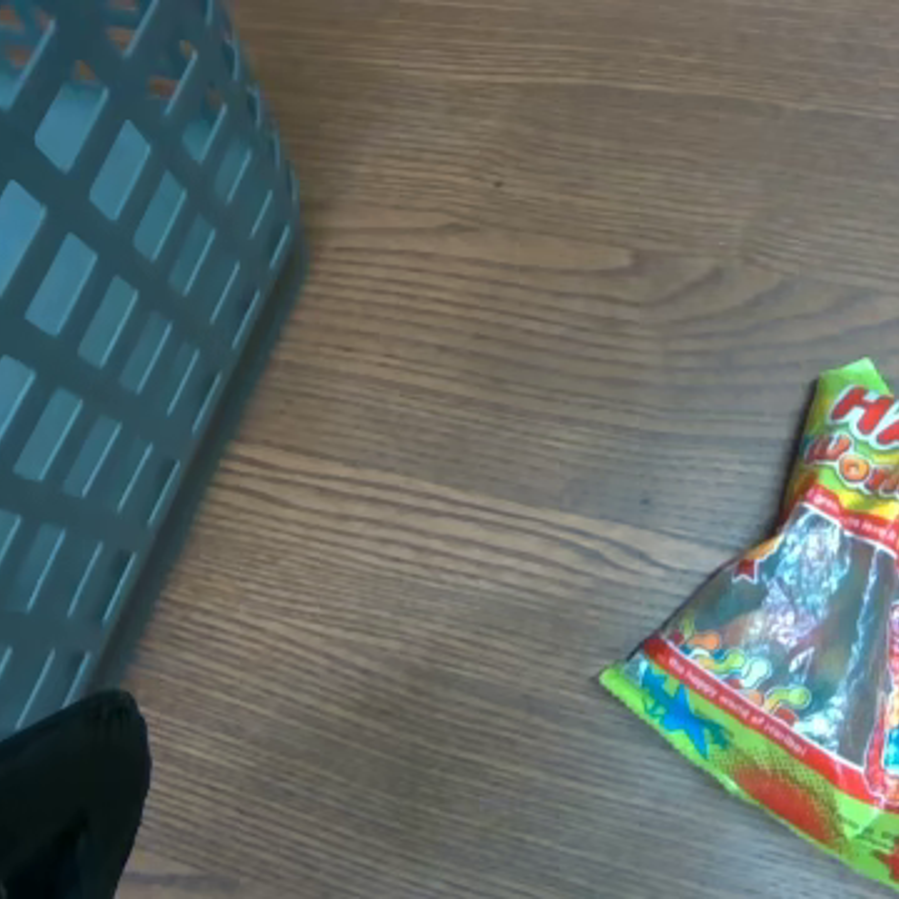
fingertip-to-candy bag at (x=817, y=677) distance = 19.5 cm
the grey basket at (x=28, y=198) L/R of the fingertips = Left
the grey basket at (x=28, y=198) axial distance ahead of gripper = 13.3 cm
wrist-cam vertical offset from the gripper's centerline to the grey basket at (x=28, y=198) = 4.2 cm up
